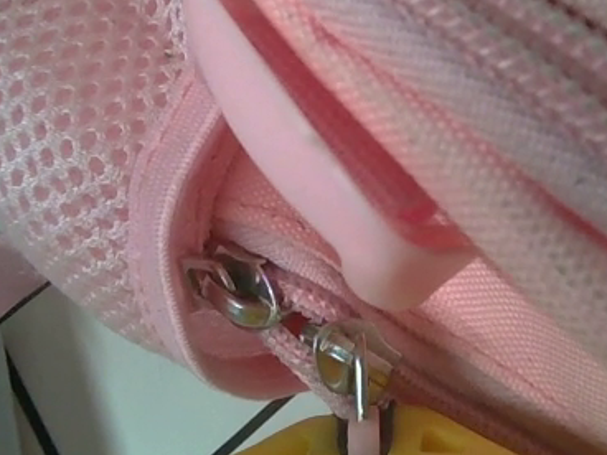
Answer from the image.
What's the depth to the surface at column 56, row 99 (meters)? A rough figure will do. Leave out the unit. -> 0.08
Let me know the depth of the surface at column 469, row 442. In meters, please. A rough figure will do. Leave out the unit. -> 0.08
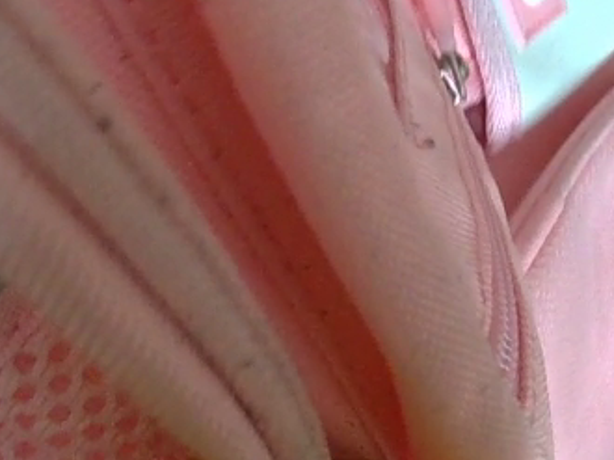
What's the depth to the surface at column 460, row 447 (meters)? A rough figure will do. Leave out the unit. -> 0.08
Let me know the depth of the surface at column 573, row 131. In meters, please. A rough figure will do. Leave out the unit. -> 0.19
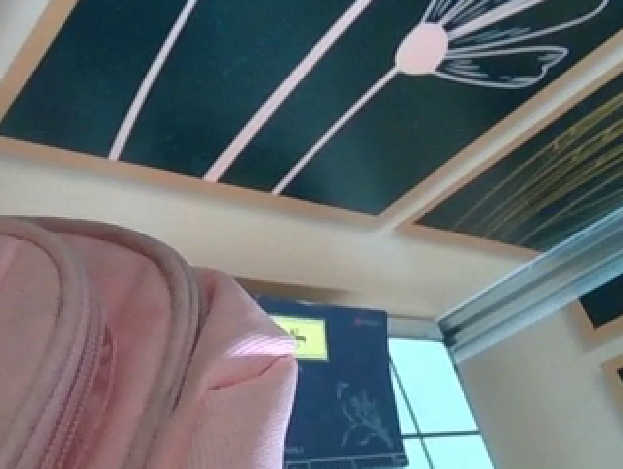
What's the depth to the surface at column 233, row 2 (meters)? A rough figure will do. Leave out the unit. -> 0.38
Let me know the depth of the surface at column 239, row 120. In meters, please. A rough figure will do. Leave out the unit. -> 0.45
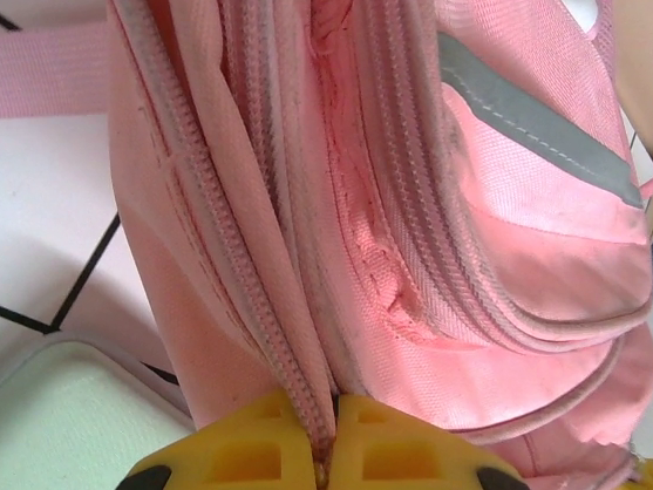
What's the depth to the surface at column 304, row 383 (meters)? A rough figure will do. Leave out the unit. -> 0.07
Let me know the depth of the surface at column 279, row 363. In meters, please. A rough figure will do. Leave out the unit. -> 0.07
